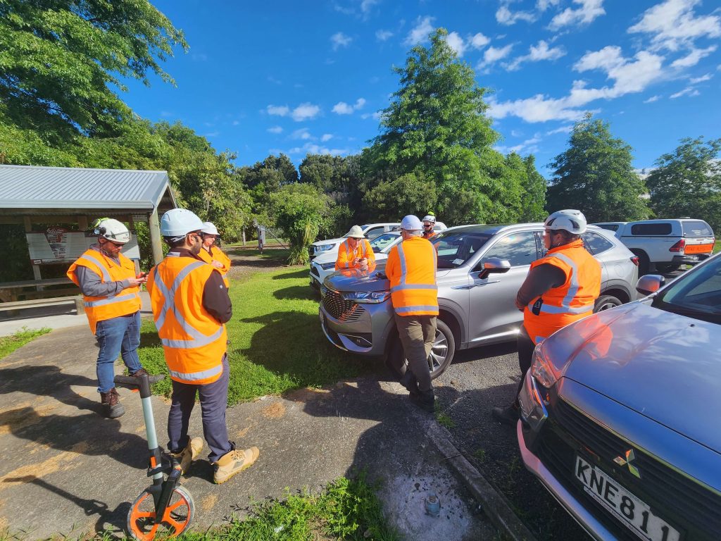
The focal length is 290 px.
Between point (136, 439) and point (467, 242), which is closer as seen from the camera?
point (136, 439)

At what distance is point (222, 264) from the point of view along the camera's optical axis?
171 inches

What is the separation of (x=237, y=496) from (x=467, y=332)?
2737mm

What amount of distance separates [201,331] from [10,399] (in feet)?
11.2

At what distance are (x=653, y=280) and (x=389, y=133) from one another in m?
21.3

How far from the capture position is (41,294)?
24.7ft

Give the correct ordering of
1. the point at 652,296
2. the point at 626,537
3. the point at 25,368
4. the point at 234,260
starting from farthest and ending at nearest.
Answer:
1. the point at 234,260
2. the point at 25,368
3. the point at 652,296
4. the point at 626,537

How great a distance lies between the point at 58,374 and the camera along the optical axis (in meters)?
3.86

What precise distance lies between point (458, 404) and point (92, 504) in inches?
121

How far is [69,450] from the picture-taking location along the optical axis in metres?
2.55

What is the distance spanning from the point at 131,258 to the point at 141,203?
197cm

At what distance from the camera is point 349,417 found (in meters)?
2.86

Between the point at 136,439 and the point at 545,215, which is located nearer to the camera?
the point at 136,439

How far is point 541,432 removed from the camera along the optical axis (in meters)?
1.69

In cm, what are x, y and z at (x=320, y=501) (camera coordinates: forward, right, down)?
(200, -28, 159)

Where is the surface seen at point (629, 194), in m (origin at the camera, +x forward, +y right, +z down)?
(27.12, 25.28, -7.17)

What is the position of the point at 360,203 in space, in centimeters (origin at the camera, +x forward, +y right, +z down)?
(2414, 3, -556)

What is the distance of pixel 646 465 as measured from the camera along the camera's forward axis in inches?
47.5

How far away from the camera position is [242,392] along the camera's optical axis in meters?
3.25

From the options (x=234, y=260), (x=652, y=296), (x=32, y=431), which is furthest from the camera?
(x=234, y=260)

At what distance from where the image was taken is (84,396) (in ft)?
11.1

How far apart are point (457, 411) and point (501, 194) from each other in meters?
23.8

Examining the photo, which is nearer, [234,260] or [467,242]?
[467,242]
